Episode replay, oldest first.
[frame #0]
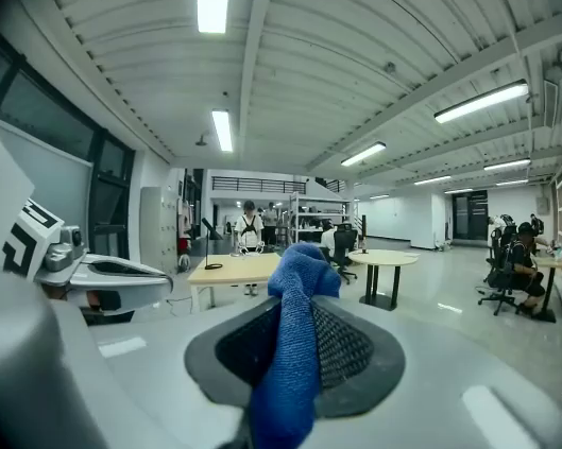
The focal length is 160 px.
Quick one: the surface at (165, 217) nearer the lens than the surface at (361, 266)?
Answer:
Yes.
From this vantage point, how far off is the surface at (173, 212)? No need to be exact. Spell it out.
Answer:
Three hundred eleven centimetres.
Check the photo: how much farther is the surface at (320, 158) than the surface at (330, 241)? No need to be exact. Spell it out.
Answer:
Fifty-eight centimetres.
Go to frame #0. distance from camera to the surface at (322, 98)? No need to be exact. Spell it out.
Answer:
One hundred sixty-six centimetres.
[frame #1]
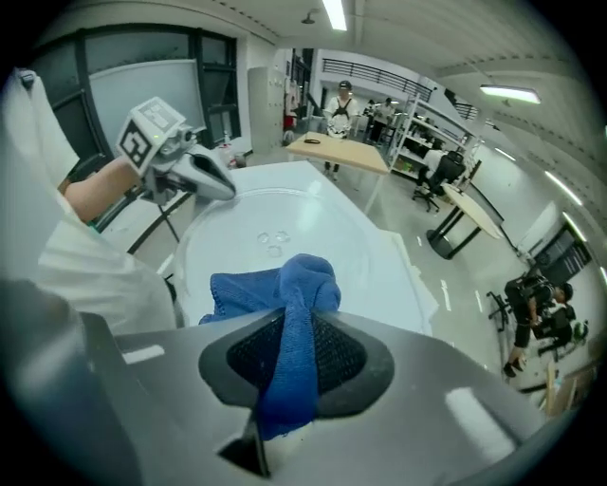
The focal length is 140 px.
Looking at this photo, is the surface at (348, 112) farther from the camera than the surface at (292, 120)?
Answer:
No.
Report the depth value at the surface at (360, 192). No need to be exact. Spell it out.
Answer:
Two hundred twenty-two centimetres.
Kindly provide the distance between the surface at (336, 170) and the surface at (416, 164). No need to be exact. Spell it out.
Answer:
Two hundred fifty-four centimetres.
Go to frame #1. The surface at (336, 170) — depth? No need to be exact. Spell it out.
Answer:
Two hundred thirty-three centimetres.
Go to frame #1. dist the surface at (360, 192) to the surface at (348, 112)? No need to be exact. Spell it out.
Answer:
One hundred twenty-three centimetres.
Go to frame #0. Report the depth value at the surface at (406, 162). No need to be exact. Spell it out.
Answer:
Three hundred one centimetres.
